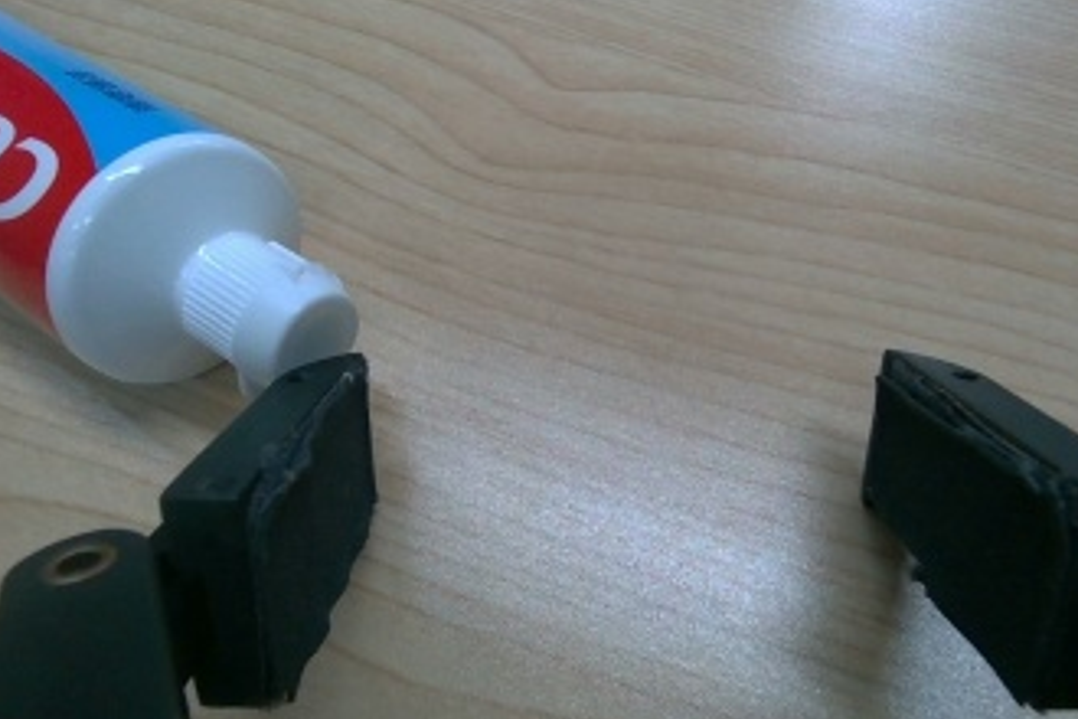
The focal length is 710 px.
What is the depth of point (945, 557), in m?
0.076
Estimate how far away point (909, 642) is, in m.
0.097
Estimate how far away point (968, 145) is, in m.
0.141
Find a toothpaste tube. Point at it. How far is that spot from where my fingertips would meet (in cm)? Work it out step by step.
Where the fingertips would meet: at (613, 397), depth ≈ 11.2 cm
Toothpaste tube: at (102, 207), depth ≈ 8.6 cm
Ahead = object depth - fingertip depth = 8.6 - 11.2 = -2.6 cm
Right of the fingertips ≈ -6.4 cm
Down from the fingertips ≈ -2.5 cm
Total distance = sqrt(ahead^2 + right^2 + down^2) = sqrt((-2.6)^2 + (-6.4)^2 + (-2.5)^2) = 7.3 cm
